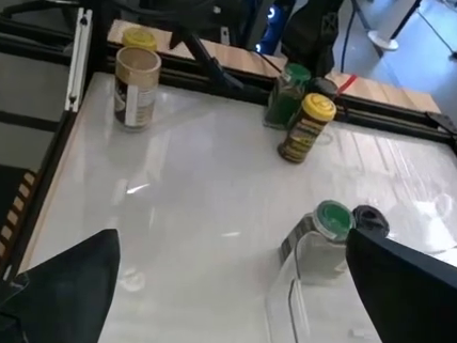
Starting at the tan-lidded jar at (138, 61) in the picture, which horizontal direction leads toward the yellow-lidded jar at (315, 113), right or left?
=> Right
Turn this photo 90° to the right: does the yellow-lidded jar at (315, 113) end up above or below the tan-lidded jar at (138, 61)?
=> Below
